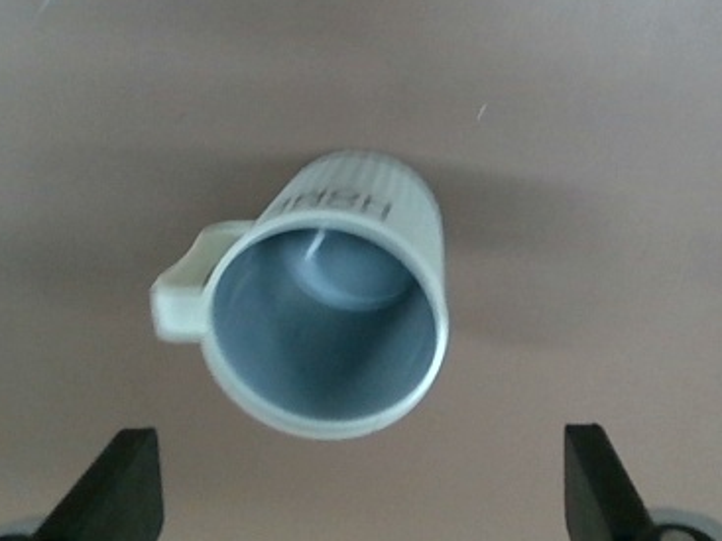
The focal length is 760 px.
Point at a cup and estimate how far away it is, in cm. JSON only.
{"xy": [315, 309], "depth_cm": 33.2}
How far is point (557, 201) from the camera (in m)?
0.339
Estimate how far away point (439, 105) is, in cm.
33.1
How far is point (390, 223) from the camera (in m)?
0.261
